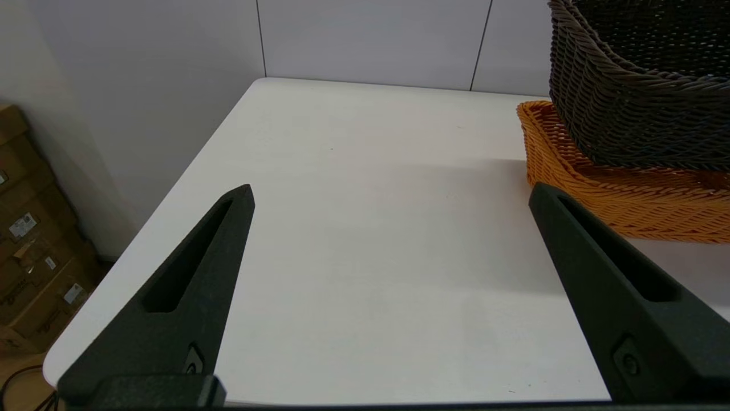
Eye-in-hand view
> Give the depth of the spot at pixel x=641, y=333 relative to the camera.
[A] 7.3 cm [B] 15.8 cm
[A]
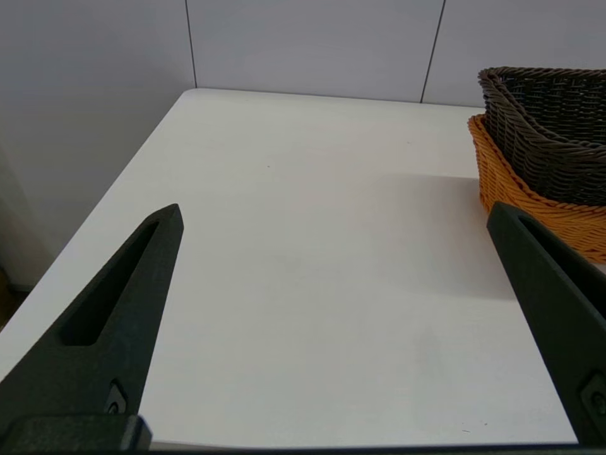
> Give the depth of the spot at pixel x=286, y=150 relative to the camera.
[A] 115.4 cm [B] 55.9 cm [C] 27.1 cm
[B]
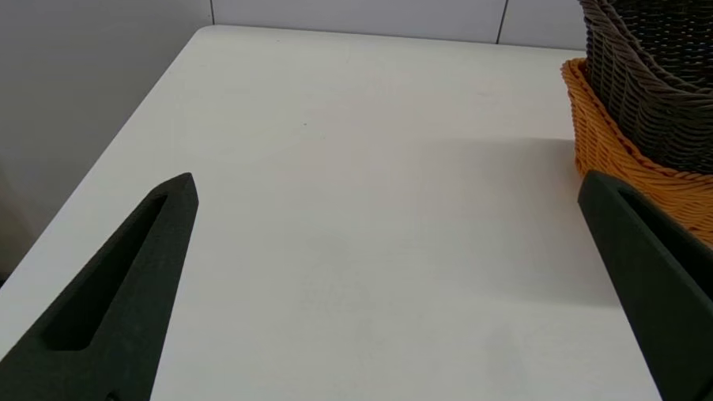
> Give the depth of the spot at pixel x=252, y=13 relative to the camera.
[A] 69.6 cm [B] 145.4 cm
[A]
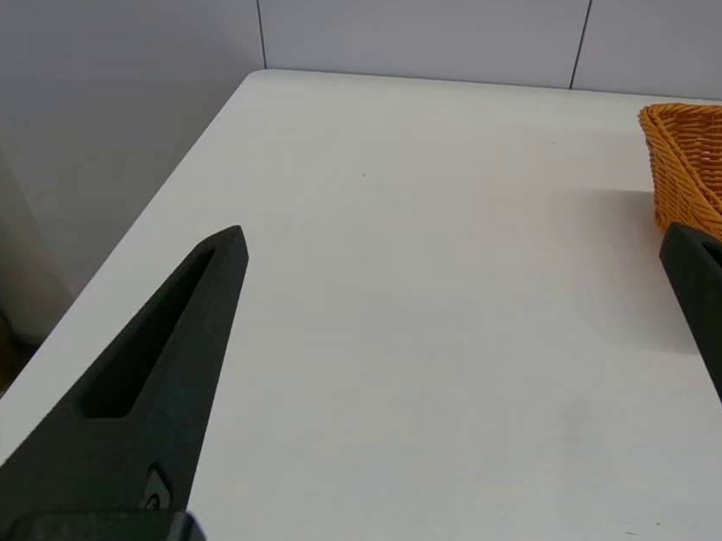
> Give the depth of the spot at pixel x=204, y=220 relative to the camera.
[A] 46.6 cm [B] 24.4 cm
[A]
